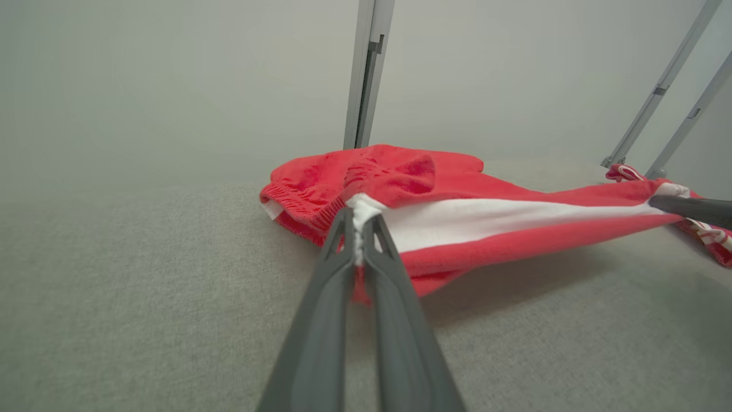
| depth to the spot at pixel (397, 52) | 559 mm |
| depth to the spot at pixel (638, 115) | 939 mm |
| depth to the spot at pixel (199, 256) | 208 mm |
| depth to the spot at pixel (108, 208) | 248 mm |
